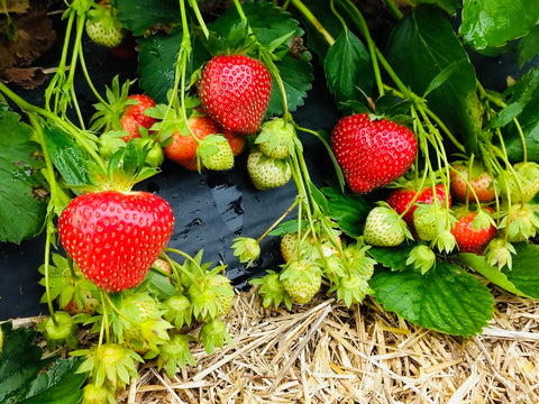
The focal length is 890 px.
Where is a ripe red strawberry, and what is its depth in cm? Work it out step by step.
Pixel: (116, 236)
Edges: (62, 245), (173, 225)
Span in pixels = √((173 − 62)² + (245 − 225)²) = 113 px
Physical span ≈ 4.1 cm
Distance from the camera = focal length × physical span ÷ span in pixels = 890 × 4.1 ÷ 113 = 32.3 cm
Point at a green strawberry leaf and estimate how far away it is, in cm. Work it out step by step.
Pixel: (428, 66)
Edges: (408, 15), (476, 144)
Span in pixels = √((476 − 408)² + (144 − 15)²) = 146 px
Physical span ≈ 7.4 cm
Distance from the camera = focal length × physical span ÷ span in pixels = 890 × 7.4 ÷ 146 = 45.1 cm
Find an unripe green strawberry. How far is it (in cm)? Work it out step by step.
Pixel: (110, 366)
Edges: (80, 366), (142, 361)
Span in pixels = √((142 − 80)² + (366 − 361)²) = 62 px
Physical span ≈ 2.3 cm
Distance from the camera = focal length × physical span ÷ span in pixels = 890 × 2.3 ÷ 62 = 33.0 cm
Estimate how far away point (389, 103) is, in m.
0.413
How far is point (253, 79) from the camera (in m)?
0.383
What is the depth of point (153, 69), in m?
0.413
